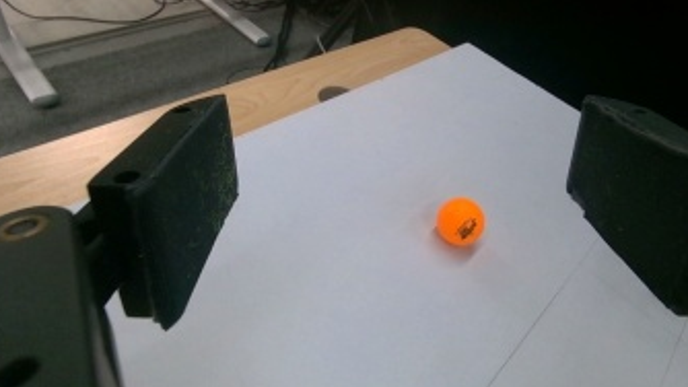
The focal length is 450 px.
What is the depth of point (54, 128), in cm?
128.7
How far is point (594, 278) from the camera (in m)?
0.395
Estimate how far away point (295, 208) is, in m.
0.380
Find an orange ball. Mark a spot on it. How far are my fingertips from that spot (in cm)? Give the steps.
Where the fingertips would meet: pixel (394, 141), depth: about 10.8 cm
Orange ball: pixel (460, 219), depth: about 36.3 cm
Ahead = object depth - fingertip depth = 36.3 - 10.8 = 25.5 cm
Right of the fingertips: about 6.5 cm
Down from the fingertips: about 5.2 cm
Distance = sqrt(ahead^2 + right^2 + down^2) = sqrt(25.5^2 + 6.5^2 + 5.2^2) = 26.8 cm
